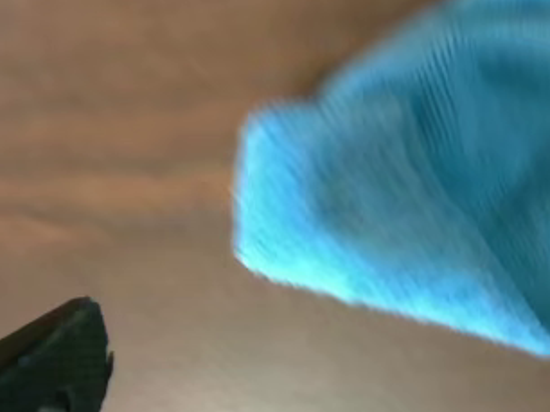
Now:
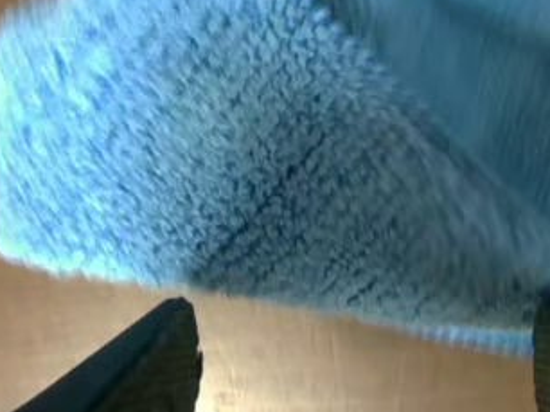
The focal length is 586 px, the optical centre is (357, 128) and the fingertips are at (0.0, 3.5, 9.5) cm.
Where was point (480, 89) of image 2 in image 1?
[522, 132]
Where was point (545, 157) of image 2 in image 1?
out of view
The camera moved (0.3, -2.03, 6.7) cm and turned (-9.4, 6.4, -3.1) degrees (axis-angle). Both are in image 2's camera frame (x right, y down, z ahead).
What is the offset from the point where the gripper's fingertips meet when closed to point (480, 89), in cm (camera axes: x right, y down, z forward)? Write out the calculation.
Match in image 1: (522, 132)
Lens distortion: small
Corrected for the turn = (522, 132) rotated by (9.4, -6.4, 3.1) degrees = (457, 43)
Disparity in y = 43 - 89 = -46 px
Pixels from centre = 43 - 128 = -85 px
Depth = (focal length · move down - pixels from centre · move ahead) / disparity = (586 · (-2.03) - (-85) · 6.7) / (-46) = (-1189.58 - (-569.5)) / (-46) = -620.08 / (-46) = 13.5 cm
Right of the camera = (x - centre x) · depth / focal length = (480 - 357) · 13.5 / 586 = 2.8 cm
Down from the camera = (y - centre y) · depth / focal length = (89 - 128) · 13.5 / 586 = -0.9 cm
From the fingertips = (right, down, depth) - fingertips = (2.8, -0.9, 13.5) - (0.0, 3.5, 9.5) = (2.8, -4.4, 4.0) cm
Would the fingertips close on that exact spot? no
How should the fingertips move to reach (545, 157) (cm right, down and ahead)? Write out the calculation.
Match in image 1: out of view, so can't triangulate
Estimated depth ≈ 12.5 cm
Right of the camera = (x - centre x) · depth / focal length = (545 - 357) · 12.5 / 586 = 4.0 cm
Down from the camera = (y - centre y) · depth / focal length = (157 - 128) · 12.5 / 586 = 0.6 cm
From the fingertips = (right, down, depth) - fingertips = (4.0, 0.6, 12.5) - (0.0, 3.5, 9.5) = (4.0, -2.9, 3.0) cm
Would the fingertips close on that exact spot? no
